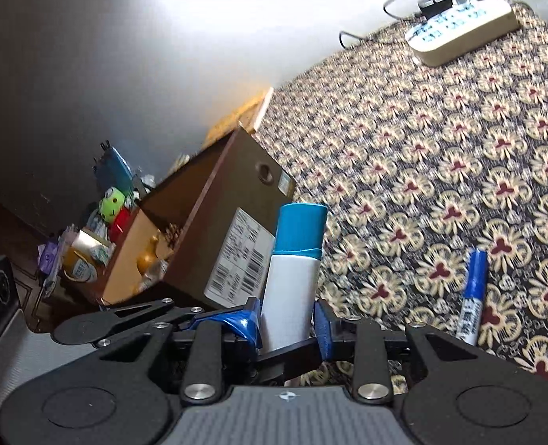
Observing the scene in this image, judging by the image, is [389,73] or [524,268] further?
[389,73]

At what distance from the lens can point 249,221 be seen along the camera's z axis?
296 mm

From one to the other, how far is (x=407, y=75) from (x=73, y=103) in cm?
107.2

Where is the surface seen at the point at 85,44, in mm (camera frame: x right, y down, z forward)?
(-577, -542, 637)

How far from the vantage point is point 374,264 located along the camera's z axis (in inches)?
9.11

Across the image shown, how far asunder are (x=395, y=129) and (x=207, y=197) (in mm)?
215

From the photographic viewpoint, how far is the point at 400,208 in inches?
9.59

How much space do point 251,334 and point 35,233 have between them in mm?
2861

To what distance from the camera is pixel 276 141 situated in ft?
1.65

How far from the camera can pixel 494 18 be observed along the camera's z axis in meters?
0.22

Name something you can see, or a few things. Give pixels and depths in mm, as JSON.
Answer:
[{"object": "white bottle", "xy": [292, 292], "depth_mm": 130}, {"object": "open brown box", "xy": [225, 229], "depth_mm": 272}, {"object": "blue marker", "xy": [471, 292], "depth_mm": 144}]

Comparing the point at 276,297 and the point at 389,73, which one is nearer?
the point at 276,297

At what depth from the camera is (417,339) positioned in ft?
0.24

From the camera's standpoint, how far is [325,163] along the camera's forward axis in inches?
14.30

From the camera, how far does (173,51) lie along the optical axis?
0.65m

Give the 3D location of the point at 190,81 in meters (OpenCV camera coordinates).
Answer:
(-0.231, -0.384, 0.722)

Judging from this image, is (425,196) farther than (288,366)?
Yes

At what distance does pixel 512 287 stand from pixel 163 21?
82.0 cm
